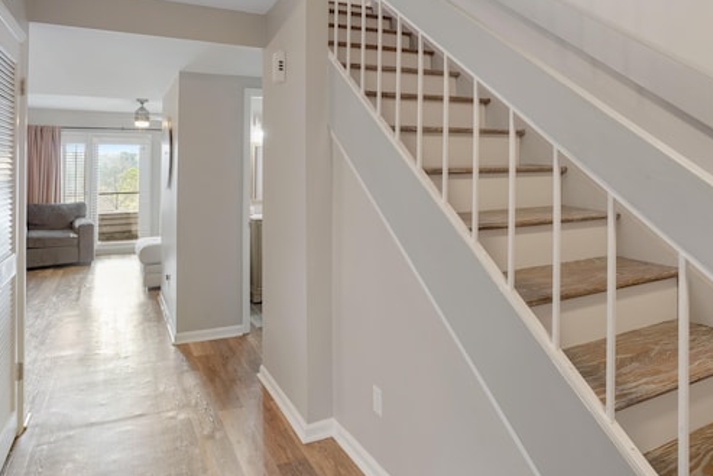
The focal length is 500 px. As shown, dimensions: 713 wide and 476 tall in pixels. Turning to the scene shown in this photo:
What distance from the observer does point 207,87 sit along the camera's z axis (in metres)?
4.02

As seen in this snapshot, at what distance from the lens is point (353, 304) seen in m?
2.38

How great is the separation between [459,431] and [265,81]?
2.30m

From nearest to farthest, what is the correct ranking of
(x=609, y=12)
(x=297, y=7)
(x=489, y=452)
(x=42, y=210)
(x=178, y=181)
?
1. (x=489, y=452)
2. (x=609, y=12)
3. (x=297, y=7)
4. (x=178, y=181)
5. (x=42, y=210)

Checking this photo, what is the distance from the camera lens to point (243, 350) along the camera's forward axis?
3.86 metres

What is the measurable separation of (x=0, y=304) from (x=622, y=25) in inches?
116

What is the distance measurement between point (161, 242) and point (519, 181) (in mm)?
4503

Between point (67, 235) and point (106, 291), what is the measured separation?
211 centimetres

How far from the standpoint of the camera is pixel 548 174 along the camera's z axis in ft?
7.60

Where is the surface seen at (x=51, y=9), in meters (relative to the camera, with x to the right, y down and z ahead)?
(-1.61, -1.21, 2.56)

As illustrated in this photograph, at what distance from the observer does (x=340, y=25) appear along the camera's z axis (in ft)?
10.3

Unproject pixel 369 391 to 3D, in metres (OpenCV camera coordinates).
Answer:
(0.06, 0.70, 2.28)

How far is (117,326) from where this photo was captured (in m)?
4.41

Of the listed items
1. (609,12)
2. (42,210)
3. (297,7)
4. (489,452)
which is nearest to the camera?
(489,452)

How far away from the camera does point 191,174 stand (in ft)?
13.2

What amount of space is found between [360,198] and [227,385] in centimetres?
169

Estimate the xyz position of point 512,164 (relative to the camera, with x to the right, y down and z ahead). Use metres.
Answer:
(0.44, -0.21, 1.43)

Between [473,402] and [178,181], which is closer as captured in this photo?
[473,402]

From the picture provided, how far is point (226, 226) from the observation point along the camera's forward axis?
13.6ft

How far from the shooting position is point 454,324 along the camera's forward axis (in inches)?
65.6

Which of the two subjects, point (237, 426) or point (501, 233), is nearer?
point (501, 233)

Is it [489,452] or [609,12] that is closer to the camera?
[489,452]

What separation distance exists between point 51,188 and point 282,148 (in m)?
6.74
